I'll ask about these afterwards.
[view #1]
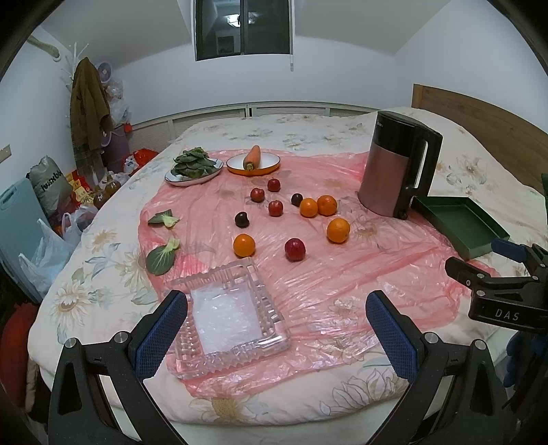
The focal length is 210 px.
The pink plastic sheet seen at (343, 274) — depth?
Somewhere near 0.296 metres.
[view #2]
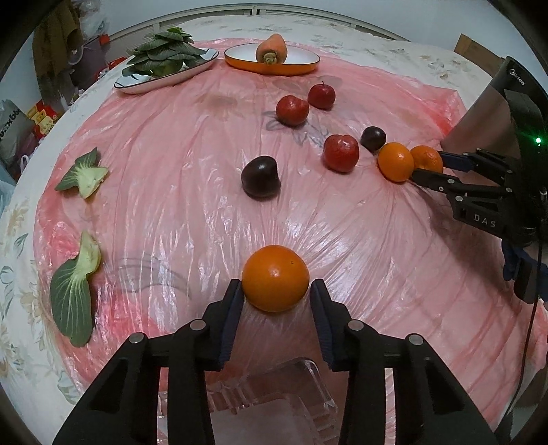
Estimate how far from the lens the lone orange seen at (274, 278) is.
It's 0.103 metres away.
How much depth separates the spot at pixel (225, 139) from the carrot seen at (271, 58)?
0.062 metres farther.
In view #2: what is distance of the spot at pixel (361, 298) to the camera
0.120 metres.
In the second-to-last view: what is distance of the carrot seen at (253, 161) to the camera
The camera is 0.581 metres from the carrot seen at (253, 161).
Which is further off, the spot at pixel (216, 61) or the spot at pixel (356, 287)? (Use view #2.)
That would be the spot at pixel (216, 61).
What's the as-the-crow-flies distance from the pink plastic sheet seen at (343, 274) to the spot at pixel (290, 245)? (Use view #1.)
That's roughly 0.091 metres.
